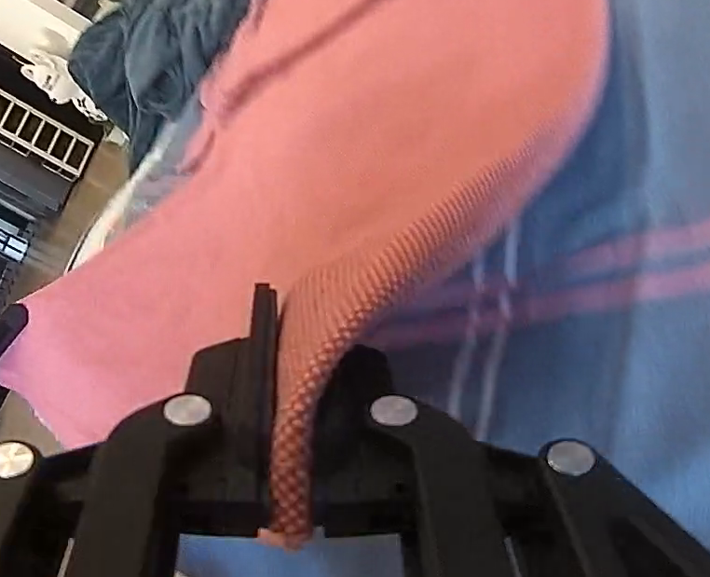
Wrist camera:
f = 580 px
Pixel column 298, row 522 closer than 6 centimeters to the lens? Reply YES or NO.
NO.
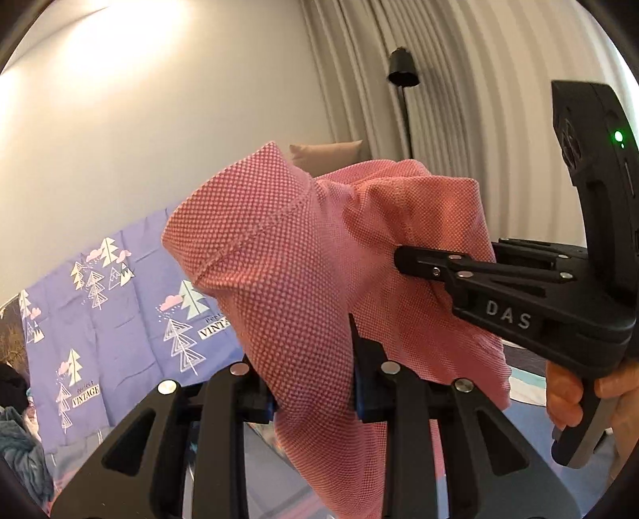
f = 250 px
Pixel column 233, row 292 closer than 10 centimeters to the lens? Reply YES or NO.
YES.
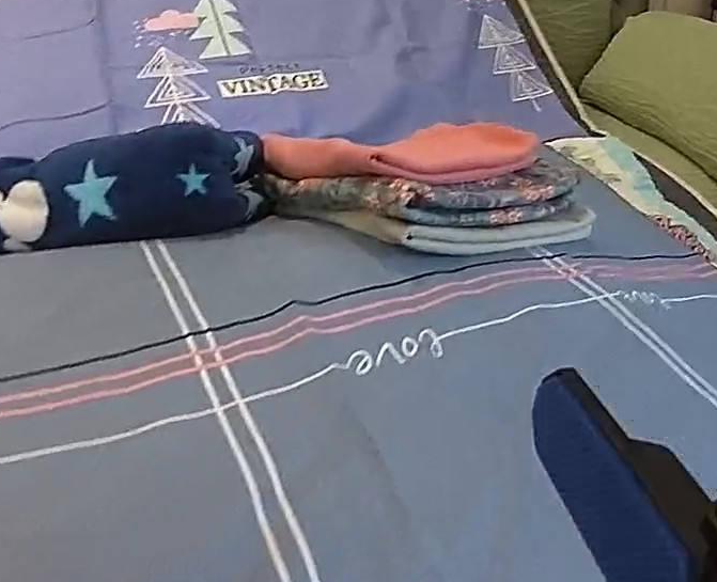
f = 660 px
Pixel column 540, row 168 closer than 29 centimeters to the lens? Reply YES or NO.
NO.
